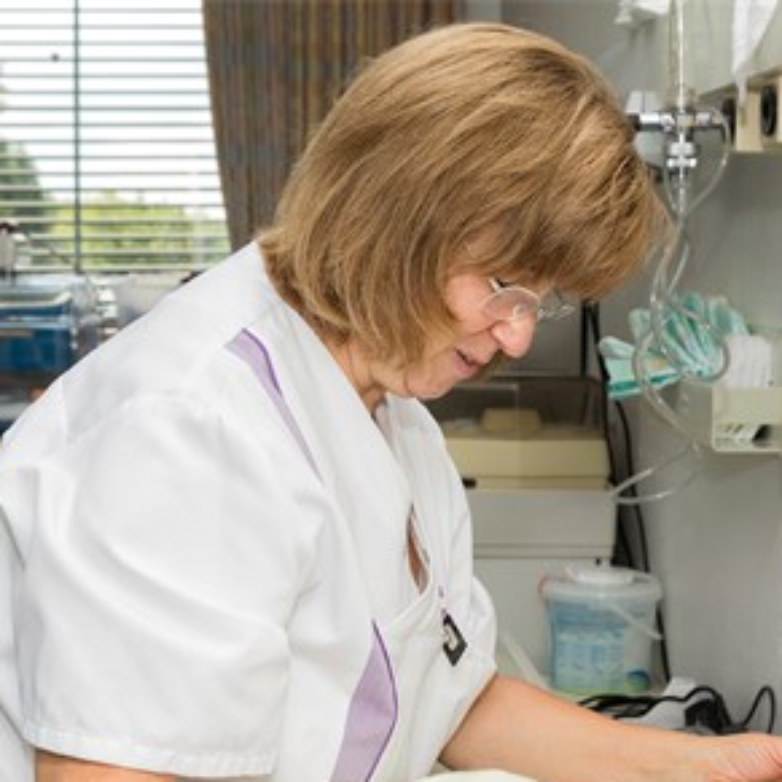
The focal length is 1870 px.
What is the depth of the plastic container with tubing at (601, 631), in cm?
292.4
